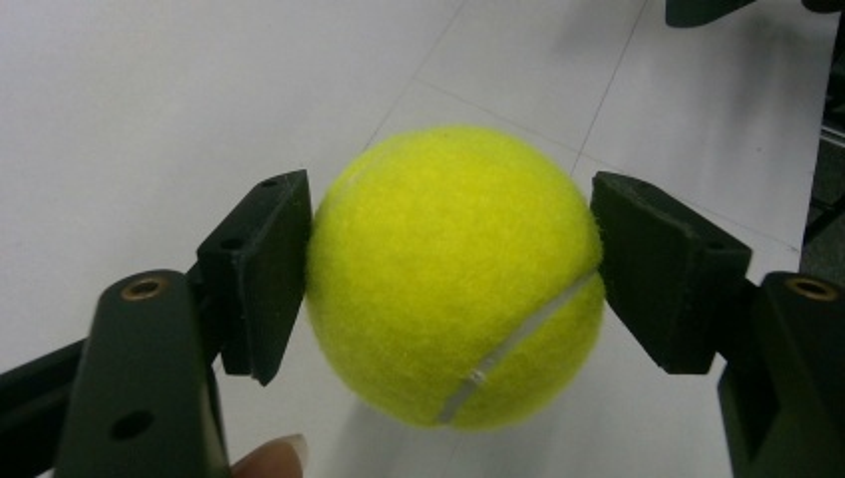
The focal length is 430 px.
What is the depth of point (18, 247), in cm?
17.4
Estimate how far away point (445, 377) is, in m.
0.067
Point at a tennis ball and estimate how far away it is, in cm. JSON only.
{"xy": [455, 289], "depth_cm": 6.5}
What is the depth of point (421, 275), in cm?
6.5
